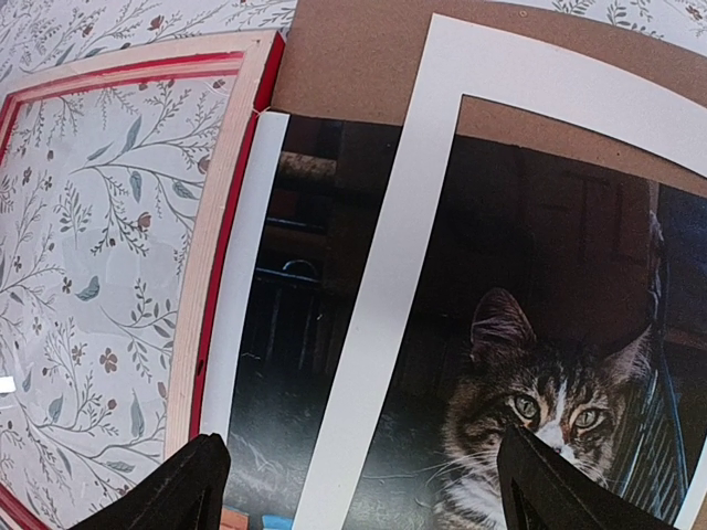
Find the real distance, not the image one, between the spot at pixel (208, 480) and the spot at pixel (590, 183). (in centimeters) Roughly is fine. Best guess: 20 centimeters.
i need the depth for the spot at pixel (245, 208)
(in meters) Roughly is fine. About 0.19 meters.
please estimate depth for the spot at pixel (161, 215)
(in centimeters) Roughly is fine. Depth: 20 centimeters.
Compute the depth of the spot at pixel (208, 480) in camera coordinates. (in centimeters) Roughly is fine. Roughly 9 centimeters from the viewpoint.
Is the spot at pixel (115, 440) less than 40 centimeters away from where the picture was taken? Yes.
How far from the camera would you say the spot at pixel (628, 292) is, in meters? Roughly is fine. About 0.15 meters.
